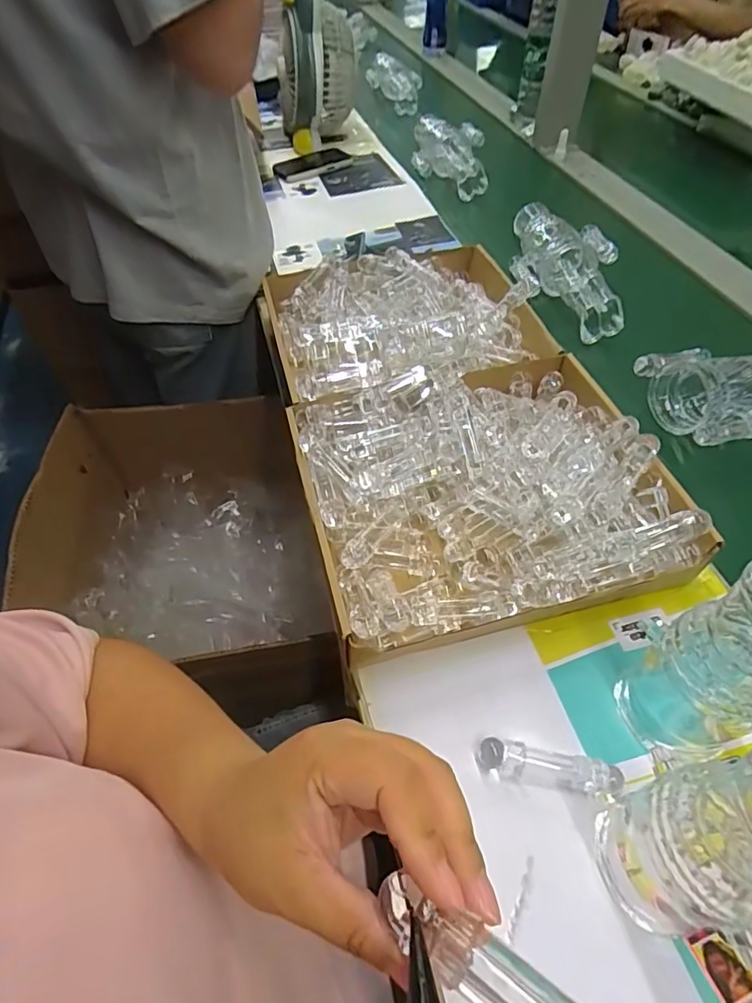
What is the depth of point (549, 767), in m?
0.368
